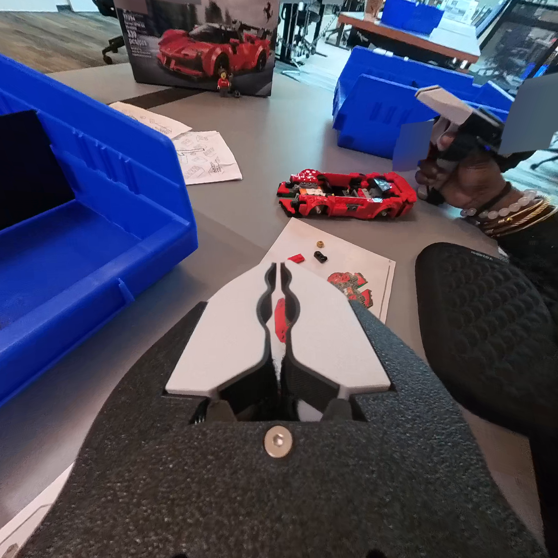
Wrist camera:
which one is more distant the point at (158, 90) or the point at (152, 497) the point at (158, 90)
which one is more distant the point at (175, 14) or the point at (191, 325) the point at (175, 14)
which one is more distant the point at (527, 266) or the point at (72, 263) the point at (527, 266)
What is the Euclidean distance between the point at (191, 325) and the point at (158, 90)? approx. 54.6 cm
what is distance of the point at (555, 157) to the camera approx. 267.2 cm
